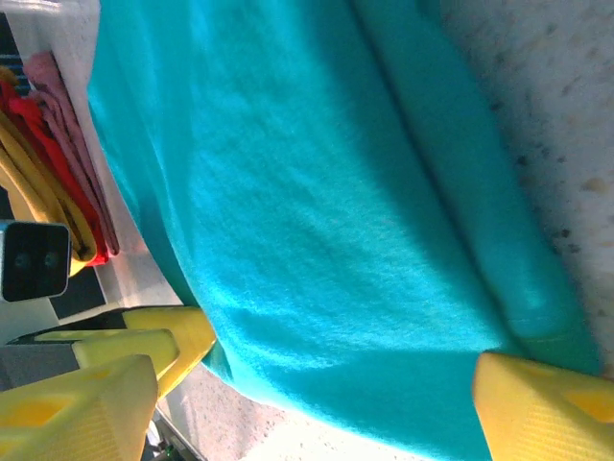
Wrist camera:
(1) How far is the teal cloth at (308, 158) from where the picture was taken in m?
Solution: About 0.095 m.
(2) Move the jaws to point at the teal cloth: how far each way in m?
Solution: Left by 0.002 m / up by 0.047 m.
